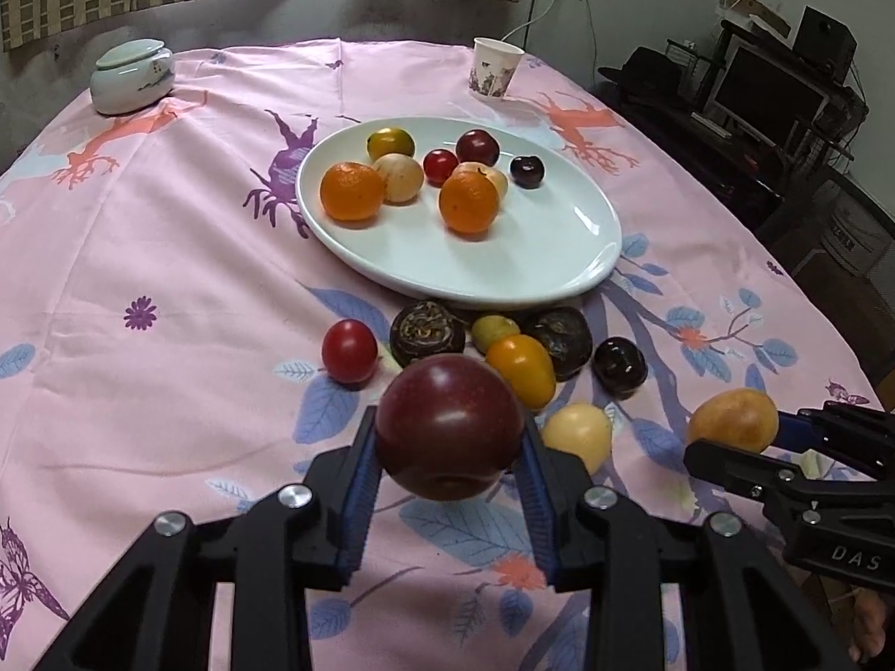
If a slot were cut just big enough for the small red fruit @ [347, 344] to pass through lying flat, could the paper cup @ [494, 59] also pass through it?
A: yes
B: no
B: no
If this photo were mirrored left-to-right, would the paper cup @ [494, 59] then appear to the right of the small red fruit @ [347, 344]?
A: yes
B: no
B: no
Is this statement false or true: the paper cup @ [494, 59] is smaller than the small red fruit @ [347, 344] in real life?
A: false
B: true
A: false
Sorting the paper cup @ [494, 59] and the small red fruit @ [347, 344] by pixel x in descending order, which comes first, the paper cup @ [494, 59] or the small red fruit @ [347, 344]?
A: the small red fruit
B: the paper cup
B: the paper cup
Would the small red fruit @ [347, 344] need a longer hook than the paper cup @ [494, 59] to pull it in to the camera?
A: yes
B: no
B: no
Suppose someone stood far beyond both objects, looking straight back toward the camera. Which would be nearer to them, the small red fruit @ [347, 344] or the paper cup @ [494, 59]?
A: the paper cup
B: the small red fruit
A: the paper cup
